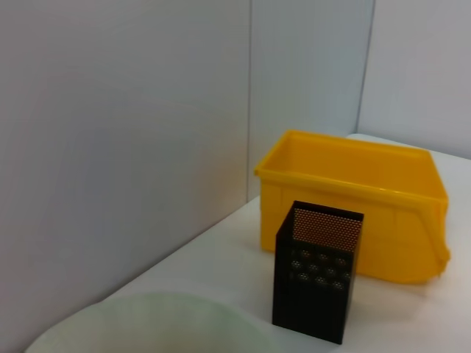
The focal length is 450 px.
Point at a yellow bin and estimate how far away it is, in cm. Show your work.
Position in the image: (390, 183)
Edge pixels: (260, 194), (445, 221)
Apparent size = √((445 − 260)² + (221 − 194)²) = 187 px
Physical size ≈ 22.5 cm
Depth = focal length × physical size / apparent size = 450 × 22.5 / 187 = 54.1 cm
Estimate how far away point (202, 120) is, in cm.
54.6
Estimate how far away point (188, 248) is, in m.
0.583
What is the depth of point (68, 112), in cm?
39.9
